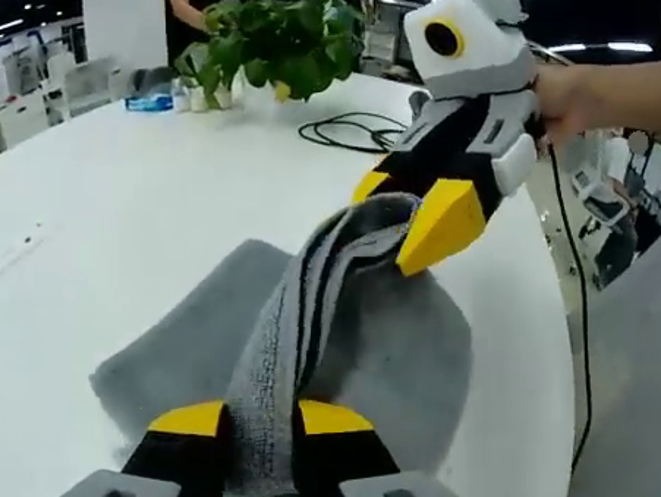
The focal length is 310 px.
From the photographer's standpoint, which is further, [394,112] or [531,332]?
[394,112]

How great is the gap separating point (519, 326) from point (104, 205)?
482 mm

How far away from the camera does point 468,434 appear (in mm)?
172

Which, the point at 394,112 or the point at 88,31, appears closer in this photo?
the point at 394,112

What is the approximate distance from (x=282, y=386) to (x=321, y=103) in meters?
0.824

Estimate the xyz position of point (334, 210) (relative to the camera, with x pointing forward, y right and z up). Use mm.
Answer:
(357, 5, 44)

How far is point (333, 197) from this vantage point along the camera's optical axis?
38.0 cm

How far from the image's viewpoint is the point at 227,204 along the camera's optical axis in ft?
1.103

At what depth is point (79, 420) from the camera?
12.5cm

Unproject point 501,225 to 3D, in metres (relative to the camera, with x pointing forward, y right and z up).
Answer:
(0.411, 0.257, 0.036)

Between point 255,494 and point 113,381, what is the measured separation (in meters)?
0.134

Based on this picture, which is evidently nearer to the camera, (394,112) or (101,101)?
(394,112)

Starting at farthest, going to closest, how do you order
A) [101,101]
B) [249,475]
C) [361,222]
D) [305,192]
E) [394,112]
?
[101,101]
[394,112]
[305,192]
[361,222]
[249,475]

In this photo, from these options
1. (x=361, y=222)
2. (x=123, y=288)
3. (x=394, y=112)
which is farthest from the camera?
(x=394, y=112)

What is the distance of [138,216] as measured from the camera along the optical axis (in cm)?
29.7

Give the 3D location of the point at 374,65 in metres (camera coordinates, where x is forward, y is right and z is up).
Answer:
(2.743, 0.520, 1.837)

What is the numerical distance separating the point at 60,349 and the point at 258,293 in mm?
166

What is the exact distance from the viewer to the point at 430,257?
0.446 feet

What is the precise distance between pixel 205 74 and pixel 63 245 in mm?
421

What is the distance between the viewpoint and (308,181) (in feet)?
1.326

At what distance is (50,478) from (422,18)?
364mm

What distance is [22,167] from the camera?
0.380 m

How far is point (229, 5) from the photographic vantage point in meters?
0.487
